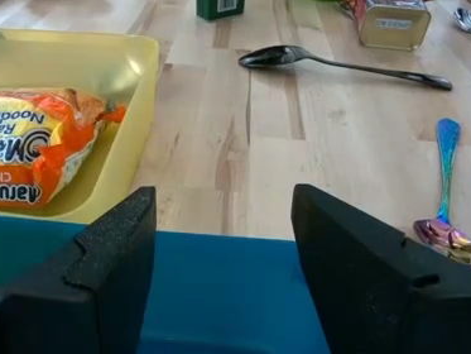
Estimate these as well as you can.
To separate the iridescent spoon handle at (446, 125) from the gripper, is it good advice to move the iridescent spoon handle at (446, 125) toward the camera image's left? No.
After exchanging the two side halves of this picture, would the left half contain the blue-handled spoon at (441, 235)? Yes.
